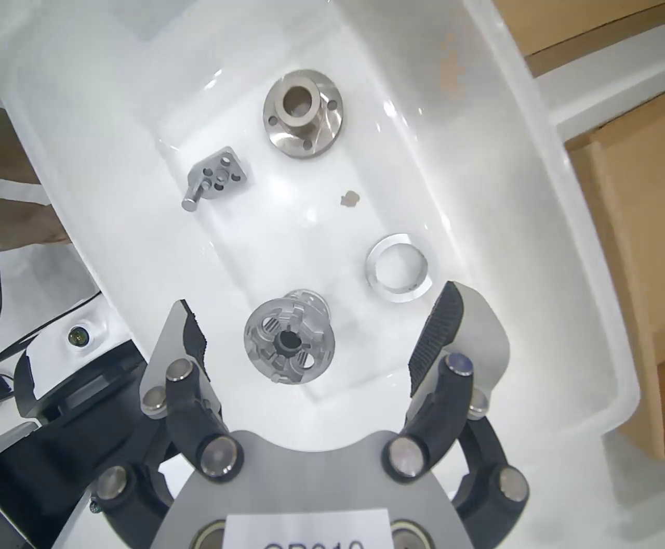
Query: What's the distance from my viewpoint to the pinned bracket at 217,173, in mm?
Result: 185
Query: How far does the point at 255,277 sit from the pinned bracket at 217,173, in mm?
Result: 85
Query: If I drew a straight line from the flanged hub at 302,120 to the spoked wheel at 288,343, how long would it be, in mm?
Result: 147
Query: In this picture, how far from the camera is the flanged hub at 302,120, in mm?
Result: 166
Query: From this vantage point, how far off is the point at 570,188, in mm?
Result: 162
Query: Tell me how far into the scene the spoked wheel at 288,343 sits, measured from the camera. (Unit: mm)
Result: 159
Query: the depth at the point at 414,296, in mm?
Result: 196
